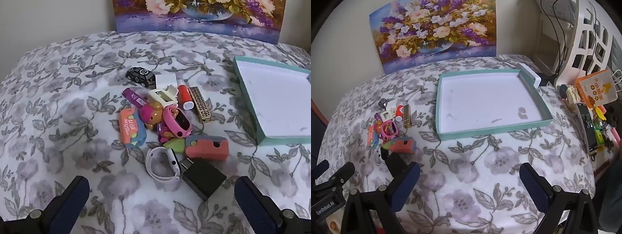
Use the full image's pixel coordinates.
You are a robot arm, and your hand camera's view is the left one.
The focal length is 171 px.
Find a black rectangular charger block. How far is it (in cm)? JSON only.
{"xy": [204, 176], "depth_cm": 22.5}
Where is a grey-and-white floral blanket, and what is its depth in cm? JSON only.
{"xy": [156, 230], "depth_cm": 21.0}
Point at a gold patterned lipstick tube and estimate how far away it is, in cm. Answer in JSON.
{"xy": [199, 104], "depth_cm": 31.0}
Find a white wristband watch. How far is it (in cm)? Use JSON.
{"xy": [163, 164], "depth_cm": 26.6}
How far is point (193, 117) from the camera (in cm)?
31.3
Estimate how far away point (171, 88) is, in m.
0.317
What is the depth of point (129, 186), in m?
0.248
